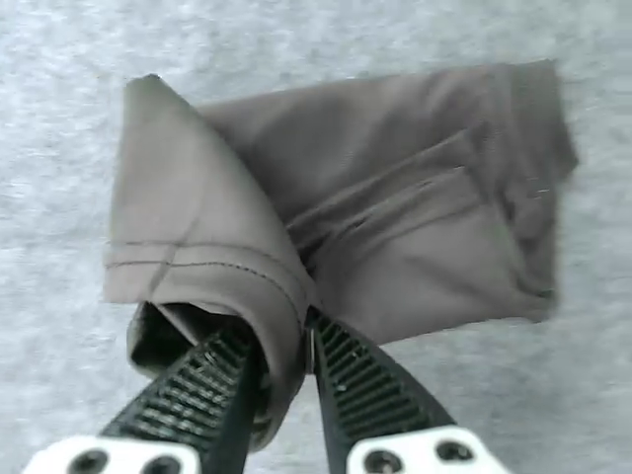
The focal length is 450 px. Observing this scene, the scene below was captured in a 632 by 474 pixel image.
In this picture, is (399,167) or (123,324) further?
(123,324)

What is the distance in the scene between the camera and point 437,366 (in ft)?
0.81

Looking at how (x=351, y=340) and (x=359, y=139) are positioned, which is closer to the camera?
(x=351, y=340)

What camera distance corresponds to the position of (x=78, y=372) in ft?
0.83

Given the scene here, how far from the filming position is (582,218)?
232 mm

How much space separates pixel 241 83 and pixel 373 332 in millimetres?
144

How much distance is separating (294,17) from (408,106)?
70mm

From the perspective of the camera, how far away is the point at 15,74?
22.9cm

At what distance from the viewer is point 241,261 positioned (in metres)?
0.14

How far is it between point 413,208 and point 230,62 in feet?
0.38

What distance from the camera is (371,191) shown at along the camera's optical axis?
224mm

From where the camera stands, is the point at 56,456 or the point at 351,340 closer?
the point at 56,456

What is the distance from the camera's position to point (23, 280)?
24.6 cm

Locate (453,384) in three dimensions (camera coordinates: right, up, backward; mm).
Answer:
(81, -83, -247)

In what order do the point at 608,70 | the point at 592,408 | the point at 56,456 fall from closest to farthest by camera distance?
the point at 56,456 < the point at 608,70 < the point at 592,408

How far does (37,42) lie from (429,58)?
0.643 feet

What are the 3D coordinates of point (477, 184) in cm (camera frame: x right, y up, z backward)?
(8.6, 2.5, -22.6)

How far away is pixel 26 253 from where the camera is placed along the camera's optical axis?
244 mm

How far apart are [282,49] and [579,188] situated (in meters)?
0.17

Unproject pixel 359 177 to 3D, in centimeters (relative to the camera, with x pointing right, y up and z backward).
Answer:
(2.7, 2.8, -22.4)

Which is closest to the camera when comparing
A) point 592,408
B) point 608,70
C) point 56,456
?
point 56,456

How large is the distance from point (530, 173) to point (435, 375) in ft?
0.39

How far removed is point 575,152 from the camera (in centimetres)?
22.6
